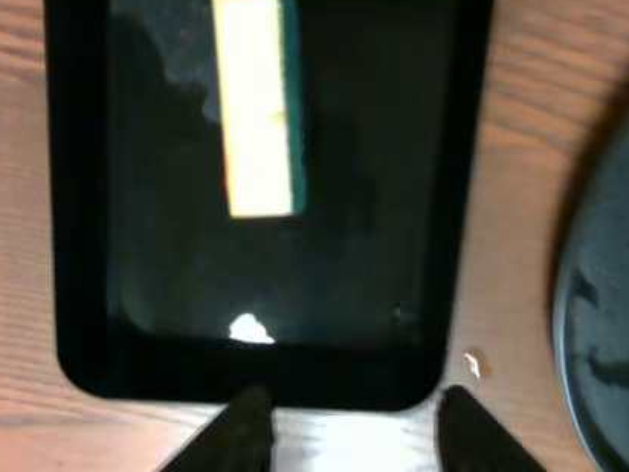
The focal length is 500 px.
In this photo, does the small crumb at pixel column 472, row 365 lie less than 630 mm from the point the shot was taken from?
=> Yes
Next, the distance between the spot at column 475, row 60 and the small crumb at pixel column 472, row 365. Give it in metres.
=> 0.170
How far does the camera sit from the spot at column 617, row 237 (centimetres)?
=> 26.3
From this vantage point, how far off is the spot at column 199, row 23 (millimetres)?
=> 246
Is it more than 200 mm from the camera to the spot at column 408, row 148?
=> Yes
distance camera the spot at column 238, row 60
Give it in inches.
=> 7.8
